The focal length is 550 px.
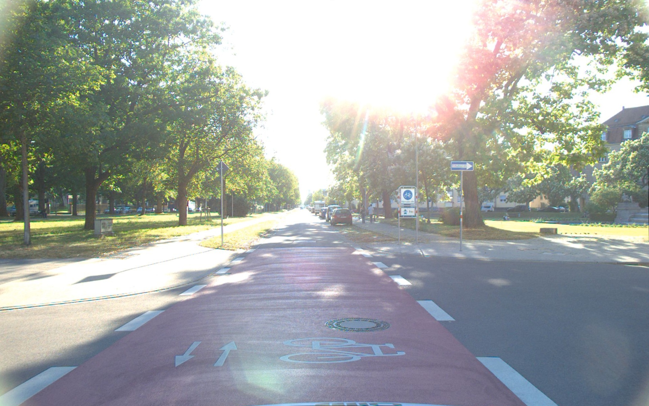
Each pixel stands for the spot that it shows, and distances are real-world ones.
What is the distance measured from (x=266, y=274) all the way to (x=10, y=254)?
7638mm

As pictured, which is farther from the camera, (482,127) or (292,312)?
(482,127)

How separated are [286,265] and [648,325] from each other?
365 inches

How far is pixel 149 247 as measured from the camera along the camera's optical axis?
63.6 ft

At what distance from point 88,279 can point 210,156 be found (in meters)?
26.0

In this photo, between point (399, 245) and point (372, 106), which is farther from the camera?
point (372, 106)

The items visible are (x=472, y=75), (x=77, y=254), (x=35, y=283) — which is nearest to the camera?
(x=35, y=283)

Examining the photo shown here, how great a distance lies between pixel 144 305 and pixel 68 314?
1.11m

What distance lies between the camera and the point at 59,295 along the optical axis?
1003 cm

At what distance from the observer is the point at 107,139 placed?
22398mm

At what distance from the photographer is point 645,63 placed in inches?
872

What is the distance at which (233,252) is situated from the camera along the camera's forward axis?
19.2 m

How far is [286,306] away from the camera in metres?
8.27

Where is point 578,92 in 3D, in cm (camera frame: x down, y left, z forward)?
(-532, -1301, 2856)

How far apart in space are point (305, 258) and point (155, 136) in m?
12.5

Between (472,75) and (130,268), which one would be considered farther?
(472,75)

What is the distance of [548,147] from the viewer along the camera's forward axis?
31.1 meters

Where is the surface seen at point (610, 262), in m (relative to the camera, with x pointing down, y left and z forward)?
(1.66, -7.82, 15.18)

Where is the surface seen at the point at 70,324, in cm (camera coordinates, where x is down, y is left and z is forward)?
(159, 346, 730)

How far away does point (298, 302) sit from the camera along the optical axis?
8817 mm

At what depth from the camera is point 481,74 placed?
901 inches

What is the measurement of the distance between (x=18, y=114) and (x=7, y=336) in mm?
10754

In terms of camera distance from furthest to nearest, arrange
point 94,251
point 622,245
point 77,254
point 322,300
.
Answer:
1. point 622,245
2. point 94,251
3. point 77,254
4. point 322,300
